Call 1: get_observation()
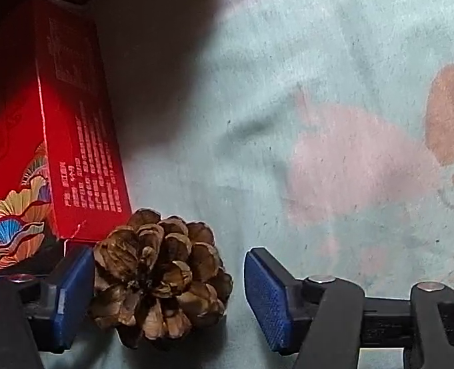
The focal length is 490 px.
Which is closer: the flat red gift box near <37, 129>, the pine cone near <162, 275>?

The pine cone

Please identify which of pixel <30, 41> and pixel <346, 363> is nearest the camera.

Pixel <346, 363>

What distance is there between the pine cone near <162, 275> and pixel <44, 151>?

Roughly 0.076 meters

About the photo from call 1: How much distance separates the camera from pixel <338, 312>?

Roughly 0.086 meters

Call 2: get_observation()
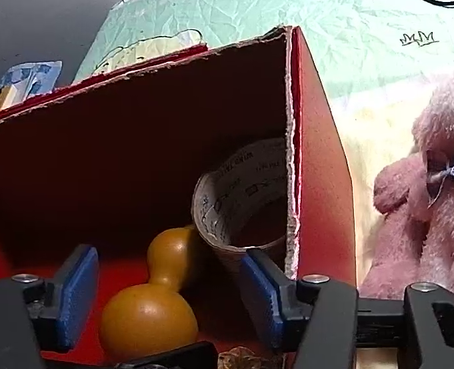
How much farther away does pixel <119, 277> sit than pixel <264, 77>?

Roughly 0.086 meters

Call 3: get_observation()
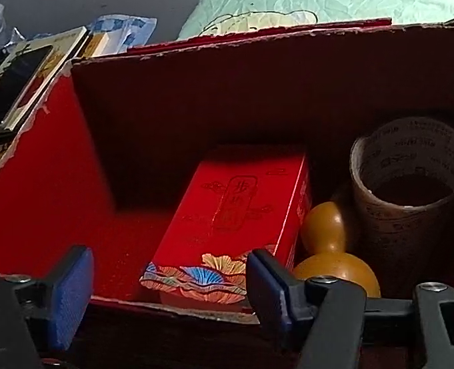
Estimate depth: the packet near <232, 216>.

Roughly 0.303 meters

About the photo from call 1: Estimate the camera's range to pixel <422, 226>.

Roughly 0.142 meters

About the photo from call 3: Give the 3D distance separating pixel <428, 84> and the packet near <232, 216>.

Roughly 0.143 meters

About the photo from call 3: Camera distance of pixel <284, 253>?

Roughly 0.286 meters

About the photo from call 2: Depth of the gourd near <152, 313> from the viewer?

Roughly 0.237 meters

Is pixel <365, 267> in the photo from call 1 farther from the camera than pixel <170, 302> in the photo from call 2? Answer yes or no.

No

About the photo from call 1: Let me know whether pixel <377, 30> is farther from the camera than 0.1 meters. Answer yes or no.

Yes

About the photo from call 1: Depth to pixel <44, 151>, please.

Roughly 0.179 meters

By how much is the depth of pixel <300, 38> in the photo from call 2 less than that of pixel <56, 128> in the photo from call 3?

0.101 meters

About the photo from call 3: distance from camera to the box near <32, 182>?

Roughly 0.303 meters

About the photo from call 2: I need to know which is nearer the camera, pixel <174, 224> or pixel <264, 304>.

Pixel <264, 304>

